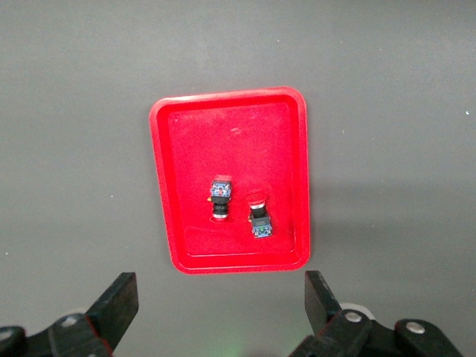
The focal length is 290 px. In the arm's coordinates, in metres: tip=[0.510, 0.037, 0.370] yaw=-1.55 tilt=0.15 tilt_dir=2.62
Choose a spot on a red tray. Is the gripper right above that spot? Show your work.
Red tray: pixel (187, 149)
Where the gripper would land: (250, 172)
Offset right in the image ~ -0.114 m
Offset up in the image ~ 0.044 m
Image right, in the arm's axes = (cos(yaw), sin(yaw)) = (cos(-1.55), sin(-1.55)) = (0.021, -1.000)
Image up, in the arm's axes = (-sin(yaw), cos(yaw)) = (1.000, 0.021)
Move = offset right * image right + offset up * image up = -0.114 * (0.021, -1.000) + 0.044 * (1.000, 0.021) = (0.042, 0.115) m
Goal = tip + move = (0.510, 0.037) + (0.042, 0.115) = (0.552, 0.152) m
Distance to move = sqrt(0.042**2 + 0.115**2) = 0.122 m
Lined up (within 0.02 m)? 0.122 >= 0.02, so no
